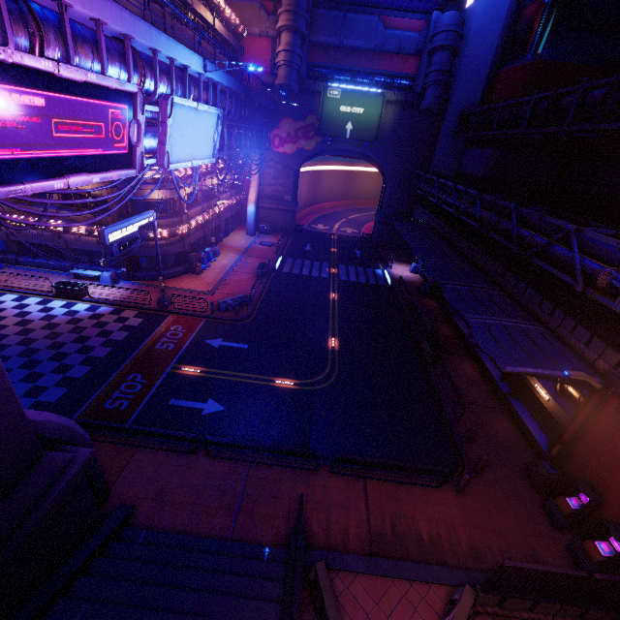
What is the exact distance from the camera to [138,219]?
1906cm

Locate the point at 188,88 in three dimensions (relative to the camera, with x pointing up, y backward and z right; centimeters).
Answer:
(1165, -1631, -640)

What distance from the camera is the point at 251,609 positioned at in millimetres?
8461

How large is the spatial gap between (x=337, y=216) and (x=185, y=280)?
40.3 m

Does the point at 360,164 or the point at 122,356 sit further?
the point at 360,164

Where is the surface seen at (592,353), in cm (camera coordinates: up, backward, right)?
(-183, -1317, 1200)

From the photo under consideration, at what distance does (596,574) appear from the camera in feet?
28.6

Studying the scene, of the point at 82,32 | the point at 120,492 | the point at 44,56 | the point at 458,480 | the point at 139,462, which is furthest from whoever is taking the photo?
the point at 458,480

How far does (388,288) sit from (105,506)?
28.2m

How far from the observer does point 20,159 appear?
7770mm

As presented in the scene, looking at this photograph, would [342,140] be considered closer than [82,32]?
No

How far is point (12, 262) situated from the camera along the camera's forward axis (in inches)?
1067

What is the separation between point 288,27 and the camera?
3272 cm

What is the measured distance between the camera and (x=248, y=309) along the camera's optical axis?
2514 centimetres

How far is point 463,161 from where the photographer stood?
120 ft

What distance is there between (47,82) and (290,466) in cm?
1497

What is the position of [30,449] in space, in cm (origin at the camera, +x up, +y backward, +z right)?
(-349, -779, -702)

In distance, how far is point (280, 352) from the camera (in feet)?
68.9

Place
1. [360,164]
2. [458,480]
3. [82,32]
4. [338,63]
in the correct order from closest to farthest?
[82,32], [458,480], [338,63], [360,164]

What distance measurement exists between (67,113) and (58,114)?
0.32 meters

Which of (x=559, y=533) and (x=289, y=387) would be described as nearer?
(x=559, y=533)

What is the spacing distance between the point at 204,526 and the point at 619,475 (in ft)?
49.8

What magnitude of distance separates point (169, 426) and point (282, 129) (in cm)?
3833
